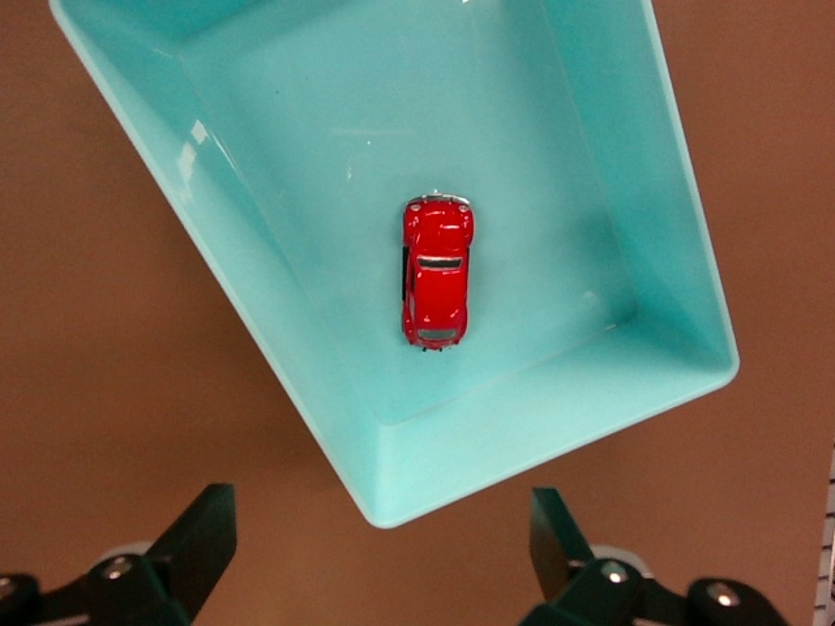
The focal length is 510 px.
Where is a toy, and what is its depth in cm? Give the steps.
Location: (439, 227)
Edge pixels: (436, 349), (439, 195)
Size in the image = sqrt((439 - 436)^2 + (349 - 195)^2) = 154 px
Actual size: about 10.2 cm
Distance = focal length * actual size / size in the image = 510 * 10.2 / 154 = 33.8 cm
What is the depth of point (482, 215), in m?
0.34
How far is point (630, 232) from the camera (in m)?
0.33
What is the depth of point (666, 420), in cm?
41.4
